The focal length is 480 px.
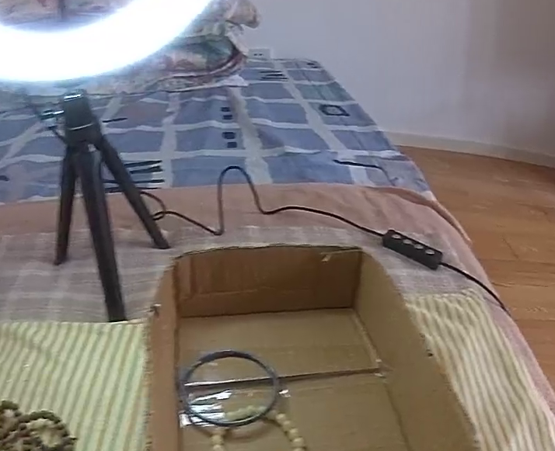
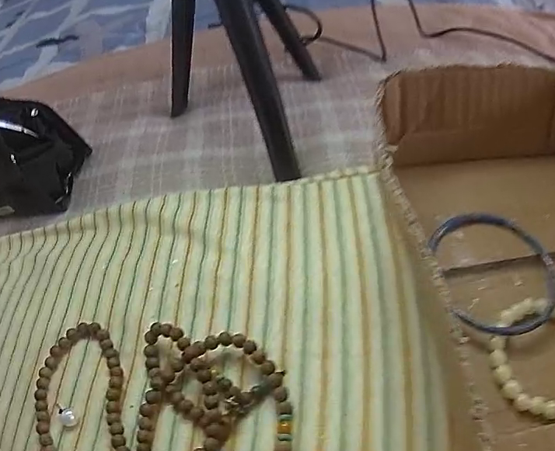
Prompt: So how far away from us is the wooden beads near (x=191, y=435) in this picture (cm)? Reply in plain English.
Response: 18.8 cm, roughly.

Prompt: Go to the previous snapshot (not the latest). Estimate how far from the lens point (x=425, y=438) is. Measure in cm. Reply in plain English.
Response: The depth is 27.7 cm.

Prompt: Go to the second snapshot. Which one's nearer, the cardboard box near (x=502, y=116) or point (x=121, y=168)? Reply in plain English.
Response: The cardboard box near (x=502, y=116) is closer to the camera.

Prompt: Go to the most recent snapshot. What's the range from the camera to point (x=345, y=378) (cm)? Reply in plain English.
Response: Looks like 19.9 cm.

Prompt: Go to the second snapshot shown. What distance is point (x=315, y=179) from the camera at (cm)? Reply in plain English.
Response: It's 29.1 cm away.

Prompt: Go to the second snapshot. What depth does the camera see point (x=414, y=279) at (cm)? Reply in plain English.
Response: It's roughly 22.7 cm from the lens.

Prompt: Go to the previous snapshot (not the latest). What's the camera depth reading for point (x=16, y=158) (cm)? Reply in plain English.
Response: Somewhere near 74.7 cm.

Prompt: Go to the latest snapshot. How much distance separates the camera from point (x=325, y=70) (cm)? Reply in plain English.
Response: About 38.2 cm.

